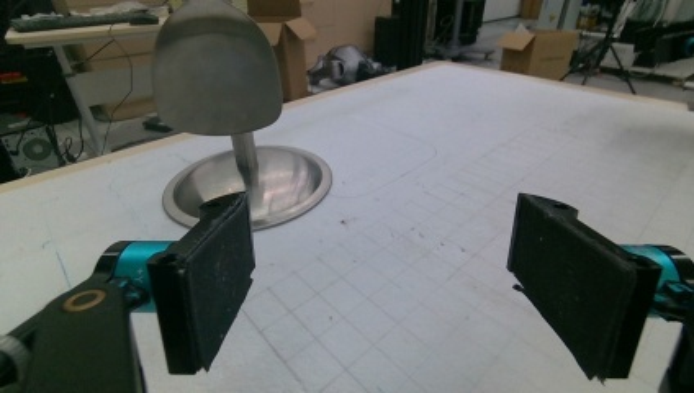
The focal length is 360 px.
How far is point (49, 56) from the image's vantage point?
200.7 centimetres

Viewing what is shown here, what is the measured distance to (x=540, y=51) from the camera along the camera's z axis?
99.63 inches

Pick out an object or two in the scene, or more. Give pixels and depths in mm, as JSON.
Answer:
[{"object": "ladle bowl", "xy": [218, 69], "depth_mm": 261}]

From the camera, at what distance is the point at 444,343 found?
0.609 feet

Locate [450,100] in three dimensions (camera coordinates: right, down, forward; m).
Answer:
(0.150, -0.139, 0.513)

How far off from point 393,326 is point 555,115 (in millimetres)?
398

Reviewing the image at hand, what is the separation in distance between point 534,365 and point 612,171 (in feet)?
0.82

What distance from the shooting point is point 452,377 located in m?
0.17

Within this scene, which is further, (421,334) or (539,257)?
(421,334)

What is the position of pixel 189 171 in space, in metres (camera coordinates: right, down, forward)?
(-0.149, -0.024, 0.334)

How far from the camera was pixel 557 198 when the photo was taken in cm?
29.6

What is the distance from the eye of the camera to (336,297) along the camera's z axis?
8.39 inches

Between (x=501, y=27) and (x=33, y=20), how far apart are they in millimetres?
4673

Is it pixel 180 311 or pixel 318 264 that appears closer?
pixel 180 311

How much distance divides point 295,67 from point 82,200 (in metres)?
2.17

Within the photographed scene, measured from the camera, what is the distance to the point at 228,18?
0.823 feet

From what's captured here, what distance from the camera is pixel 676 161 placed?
0.35 m

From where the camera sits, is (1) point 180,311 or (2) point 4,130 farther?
(2) point 4,130
